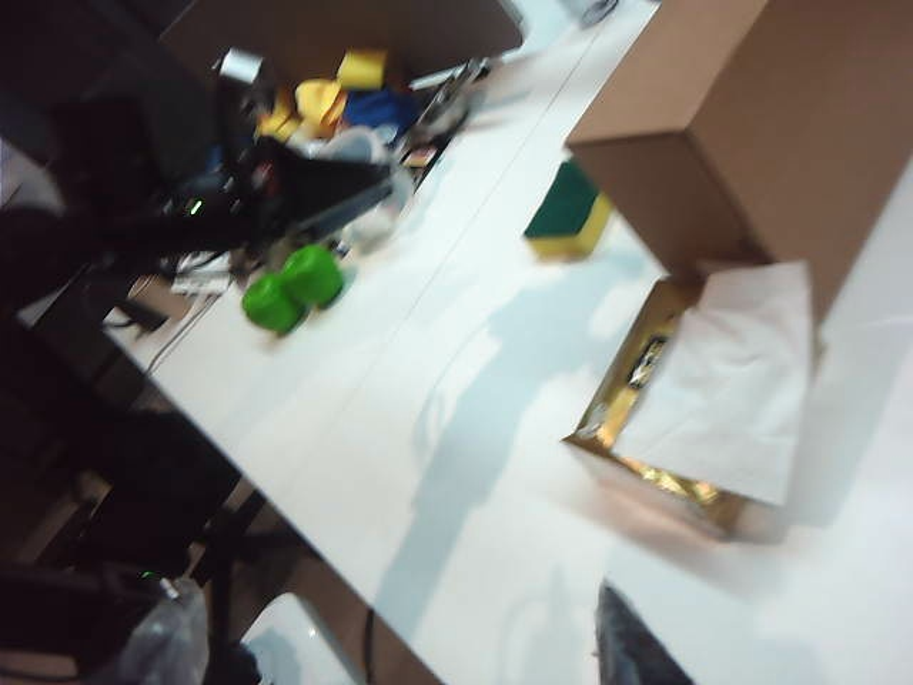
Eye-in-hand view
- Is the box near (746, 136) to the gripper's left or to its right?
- Right
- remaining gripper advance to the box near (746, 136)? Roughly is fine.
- 27 centimeters
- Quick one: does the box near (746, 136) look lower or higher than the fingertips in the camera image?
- Higher
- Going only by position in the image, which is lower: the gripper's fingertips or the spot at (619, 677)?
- The spot at (619, 677)
